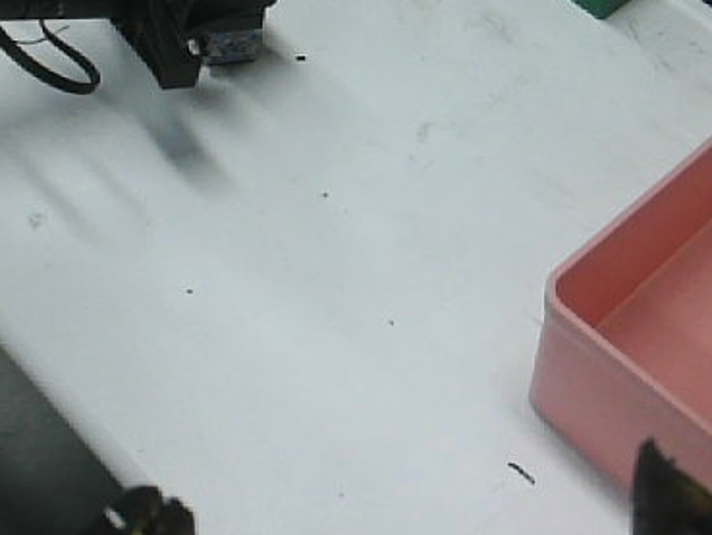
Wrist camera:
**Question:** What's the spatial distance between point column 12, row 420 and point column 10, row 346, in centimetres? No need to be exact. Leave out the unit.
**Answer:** 84

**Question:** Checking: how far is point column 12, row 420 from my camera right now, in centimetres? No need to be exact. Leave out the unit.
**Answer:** 125

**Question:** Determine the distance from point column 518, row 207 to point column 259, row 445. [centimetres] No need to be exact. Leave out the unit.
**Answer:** 20

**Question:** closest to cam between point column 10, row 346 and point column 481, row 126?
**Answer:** point column 10, row 346

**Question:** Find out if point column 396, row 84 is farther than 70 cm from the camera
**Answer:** no

